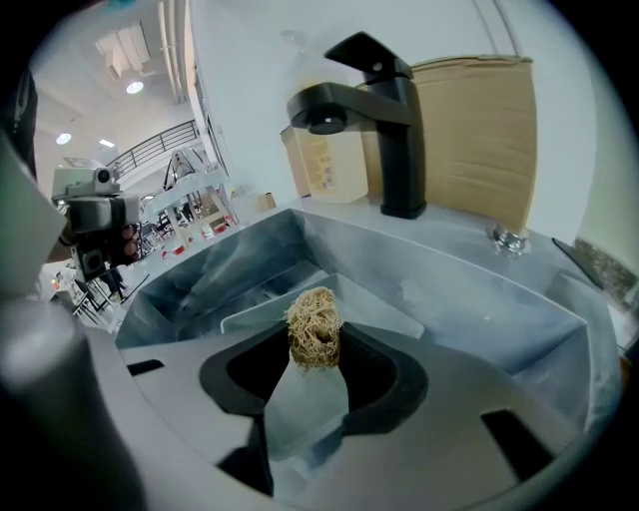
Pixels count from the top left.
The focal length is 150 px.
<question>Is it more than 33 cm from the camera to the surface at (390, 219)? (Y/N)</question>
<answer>N</answer>
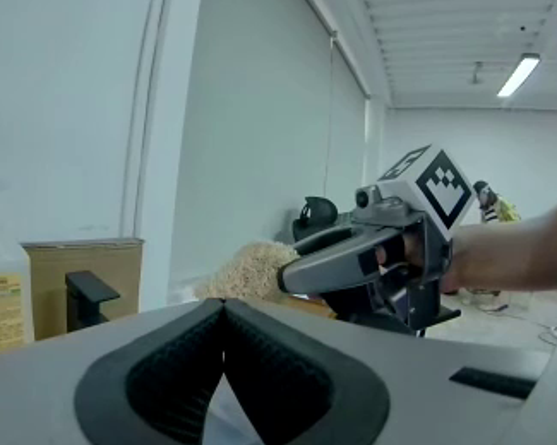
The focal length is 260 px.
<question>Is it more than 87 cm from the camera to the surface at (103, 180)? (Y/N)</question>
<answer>N</answer>
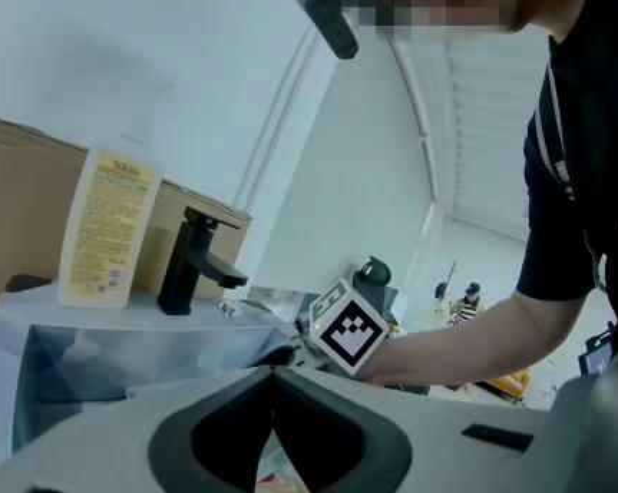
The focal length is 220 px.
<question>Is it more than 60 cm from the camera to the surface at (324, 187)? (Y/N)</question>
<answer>Y</answer>
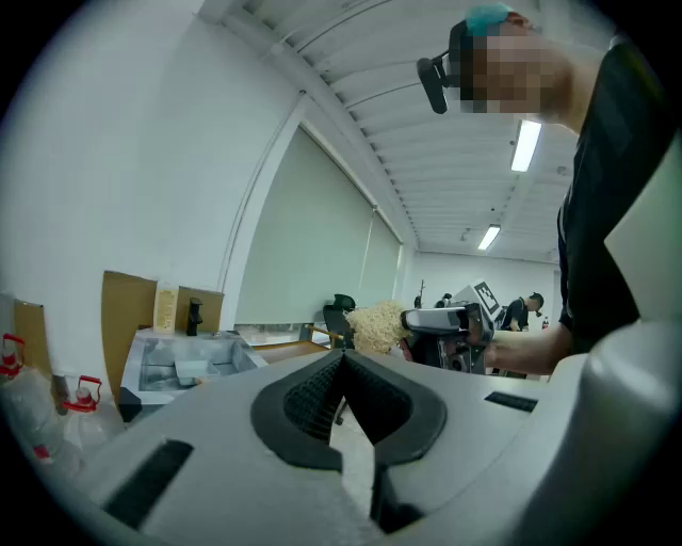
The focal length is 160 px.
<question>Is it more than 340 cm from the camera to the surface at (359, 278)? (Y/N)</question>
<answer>N</answer>
